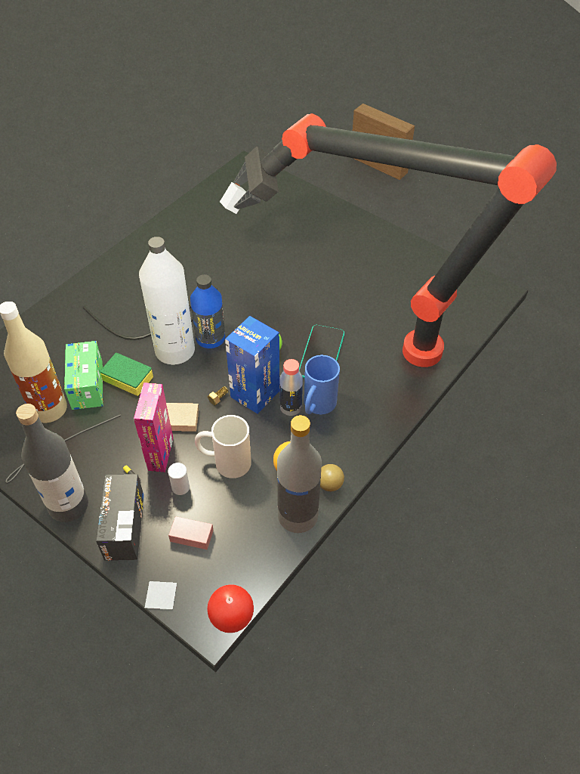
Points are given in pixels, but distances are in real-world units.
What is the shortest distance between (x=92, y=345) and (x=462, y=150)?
0.831 metres

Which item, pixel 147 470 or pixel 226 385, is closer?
pixel 147 470

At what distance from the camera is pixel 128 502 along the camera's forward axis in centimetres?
138.0

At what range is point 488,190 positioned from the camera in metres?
3.235

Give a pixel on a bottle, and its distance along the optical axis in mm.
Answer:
(167, 304), 1531 mm

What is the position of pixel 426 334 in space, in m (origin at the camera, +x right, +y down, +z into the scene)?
(0.285, -0.110, 1.615)

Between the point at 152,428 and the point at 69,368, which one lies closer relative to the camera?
the point at 152,428

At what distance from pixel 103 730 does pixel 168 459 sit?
851mm

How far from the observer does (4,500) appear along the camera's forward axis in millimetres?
2328

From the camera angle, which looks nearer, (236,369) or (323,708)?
(236,369)

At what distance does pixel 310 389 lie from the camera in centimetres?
151.9

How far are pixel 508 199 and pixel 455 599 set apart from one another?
1.266 m

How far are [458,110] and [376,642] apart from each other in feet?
8.367

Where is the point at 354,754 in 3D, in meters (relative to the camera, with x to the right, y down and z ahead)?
(0.159, 0.905, 1.899)

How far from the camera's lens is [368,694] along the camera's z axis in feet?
6.519

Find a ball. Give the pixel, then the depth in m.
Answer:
[331, 478], 1.448 m

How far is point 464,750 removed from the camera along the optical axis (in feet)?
6.255

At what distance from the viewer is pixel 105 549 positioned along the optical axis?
4.459 ft

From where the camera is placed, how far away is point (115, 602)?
7.002 ft
